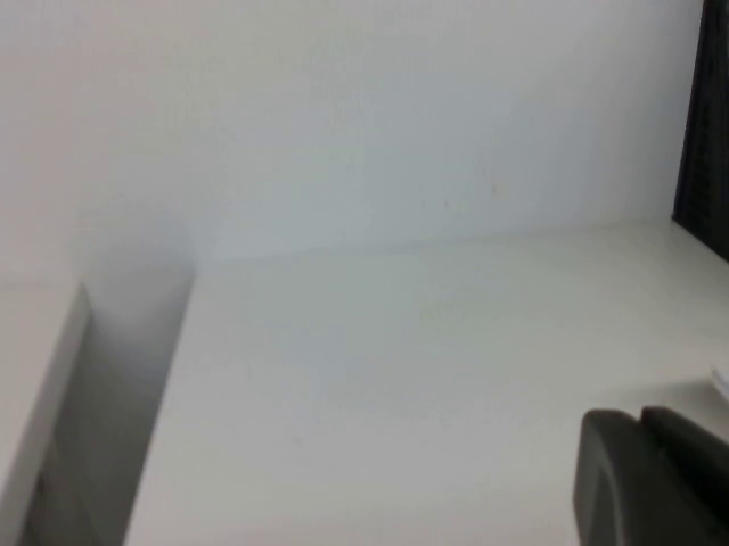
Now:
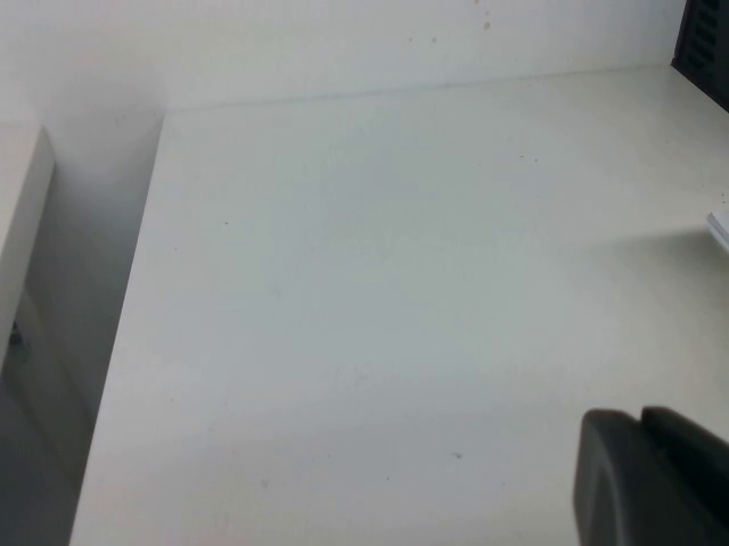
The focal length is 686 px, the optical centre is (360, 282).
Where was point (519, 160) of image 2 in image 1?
[528, 313]
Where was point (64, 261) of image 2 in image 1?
[92, 408]
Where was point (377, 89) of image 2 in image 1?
[393, 245]
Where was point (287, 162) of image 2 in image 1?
[308, 315]
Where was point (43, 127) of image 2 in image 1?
[82, 285]
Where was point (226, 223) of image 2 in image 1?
[248, 376]
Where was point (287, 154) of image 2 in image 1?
[308, 307]
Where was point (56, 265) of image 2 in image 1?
[85, 413]
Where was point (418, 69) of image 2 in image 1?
[431, 227]
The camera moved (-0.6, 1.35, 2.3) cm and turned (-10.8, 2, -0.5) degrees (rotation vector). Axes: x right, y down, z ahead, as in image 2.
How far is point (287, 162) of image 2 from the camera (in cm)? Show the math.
Match in image 1: (308, 315)
Lens distortion: small
With the camera's turn undone = (308, 315) rotated by (10.8, -2, 0.5) degrees = (283, 184)
Shift in y = 184 - 162 = 22 px
Pixels from centre = 184 - 282 = -98 px
Depth = (focal length * move down - pixels from centre * move ahead) / shift = (686 * 1.35 - (-98) * 2.3) / 22 = (926.1 - (-225.4)) / 22 = 1151.5 / 22 = 52.3 cm
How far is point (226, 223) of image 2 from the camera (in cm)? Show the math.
Match in image 1: (248, 376)
Lens distortion: small
With the camera's turn undone = (248, 376) rotated by (10.8, -2, 0.5) degrees = (224, 245)
Shift in y = 245 - 223 = 22 px
Pixels from centre = 245 - 282 = -37 px
Depth = (focal length * move down - pixels from centre * move ahead) / shift = (686 * 1.35 - (-37) * 2.3) / 22 = (926.1 - (-85.1)) / 22 = 1011.2 / 22 = 46.0 cm
